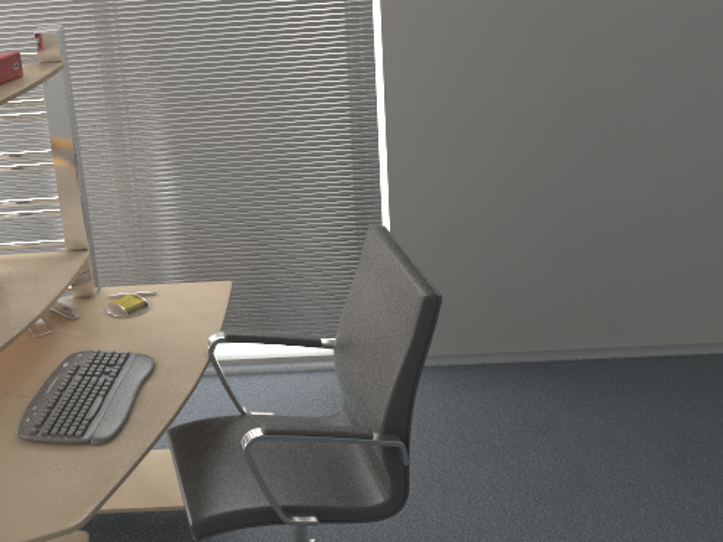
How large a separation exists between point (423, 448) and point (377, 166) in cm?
104

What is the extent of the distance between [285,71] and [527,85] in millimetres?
842

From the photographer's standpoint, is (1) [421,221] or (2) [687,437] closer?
(2) [687,437]

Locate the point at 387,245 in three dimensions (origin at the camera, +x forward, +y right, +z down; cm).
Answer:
(338, 7, -7)

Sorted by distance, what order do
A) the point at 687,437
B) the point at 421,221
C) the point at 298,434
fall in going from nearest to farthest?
the point at 298,434
the point at 687,437
the point at 421,221

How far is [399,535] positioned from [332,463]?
655 mm

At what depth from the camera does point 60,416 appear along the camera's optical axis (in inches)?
126

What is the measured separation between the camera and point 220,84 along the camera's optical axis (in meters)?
4.63

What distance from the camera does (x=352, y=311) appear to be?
11.5 feet

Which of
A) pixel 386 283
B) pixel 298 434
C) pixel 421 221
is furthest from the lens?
pixel 421 221

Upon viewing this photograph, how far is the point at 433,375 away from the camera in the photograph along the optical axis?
4.92 m

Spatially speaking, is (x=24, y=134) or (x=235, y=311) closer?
(x=24, y=134)

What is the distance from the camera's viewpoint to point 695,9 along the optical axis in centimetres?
451

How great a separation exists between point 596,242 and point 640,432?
734mm

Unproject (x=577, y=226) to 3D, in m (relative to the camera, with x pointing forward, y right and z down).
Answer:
(4.81, 0.77, -0.16)

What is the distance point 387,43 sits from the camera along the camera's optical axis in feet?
14.8

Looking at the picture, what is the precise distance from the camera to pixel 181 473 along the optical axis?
3.36 m

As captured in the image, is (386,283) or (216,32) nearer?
(386,283)

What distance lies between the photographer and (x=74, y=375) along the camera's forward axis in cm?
342

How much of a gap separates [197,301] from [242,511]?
88 cm

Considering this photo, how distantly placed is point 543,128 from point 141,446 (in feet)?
7.03

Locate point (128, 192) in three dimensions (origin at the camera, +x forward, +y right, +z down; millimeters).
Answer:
(4780, -866, -292)

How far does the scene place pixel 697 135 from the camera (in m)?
4.69
